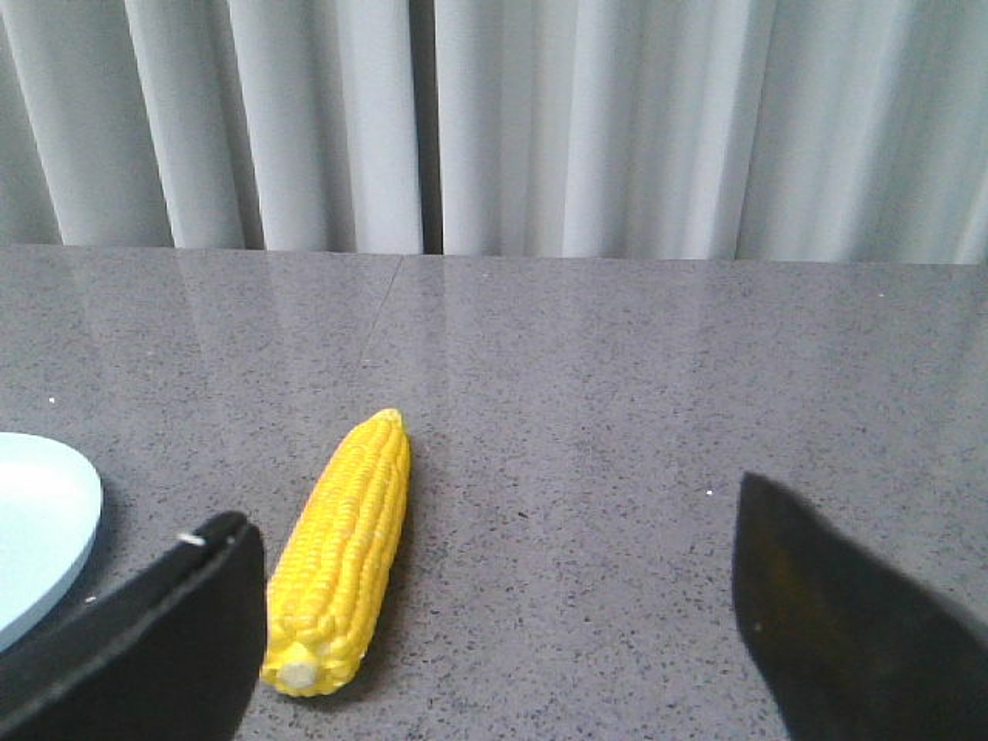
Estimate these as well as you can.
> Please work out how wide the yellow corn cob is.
4.4 cm
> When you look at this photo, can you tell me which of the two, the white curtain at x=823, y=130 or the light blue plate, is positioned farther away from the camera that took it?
the white curtain
